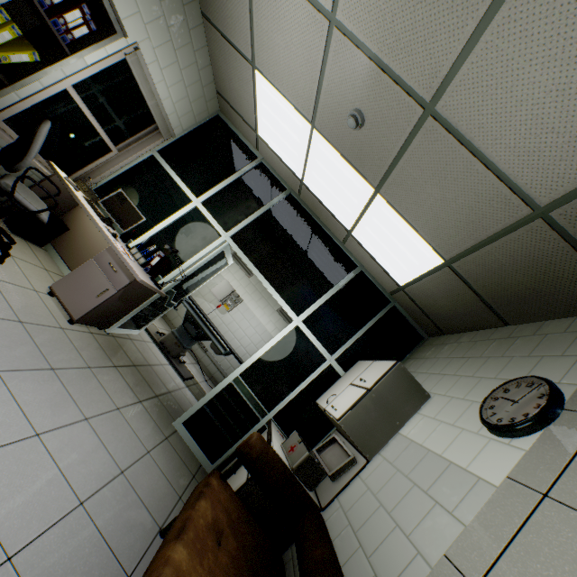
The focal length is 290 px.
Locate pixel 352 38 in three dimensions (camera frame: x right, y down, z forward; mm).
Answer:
(473, -1836, 2117)

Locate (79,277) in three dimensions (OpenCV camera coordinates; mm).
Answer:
(-2300, -124, 3180)

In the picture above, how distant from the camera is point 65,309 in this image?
310cm

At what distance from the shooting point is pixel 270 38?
2756 mm

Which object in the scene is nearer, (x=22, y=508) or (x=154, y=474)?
(x=22, y=508)

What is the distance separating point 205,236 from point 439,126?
3.17 meters

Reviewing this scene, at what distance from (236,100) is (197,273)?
252 centimetres

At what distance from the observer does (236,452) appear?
225 cm

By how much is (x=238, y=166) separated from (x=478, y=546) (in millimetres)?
4743

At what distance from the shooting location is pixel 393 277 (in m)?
3.77

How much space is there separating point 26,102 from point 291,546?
15.8 feet

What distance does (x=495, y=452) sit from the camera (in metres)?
1.63

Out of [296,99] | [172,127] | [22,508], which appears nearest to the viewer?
[22,508]

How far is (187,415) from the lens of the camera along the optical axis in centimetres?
359

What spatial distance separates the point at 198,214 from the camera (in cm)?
428

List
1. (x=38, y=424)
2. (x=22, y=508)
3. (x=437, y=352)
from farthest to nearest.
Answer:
(x=437, y=352) > (x=38, y=424) > (x=22, y=508)

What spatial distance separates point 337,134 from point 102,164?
11.3 feet

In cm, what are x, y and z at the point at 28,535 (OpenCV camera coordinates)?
(-123, 117, 137)

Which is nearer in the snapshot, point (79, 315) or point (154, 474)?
point (154, 474)

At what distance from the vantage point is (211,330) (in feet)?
18.1

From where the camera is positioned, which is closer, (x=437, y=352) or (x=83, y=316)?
(x=83, y=316)

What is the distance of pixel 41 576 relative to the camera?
4.25ft

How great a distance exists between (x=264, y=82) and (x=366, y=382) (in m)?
3.45
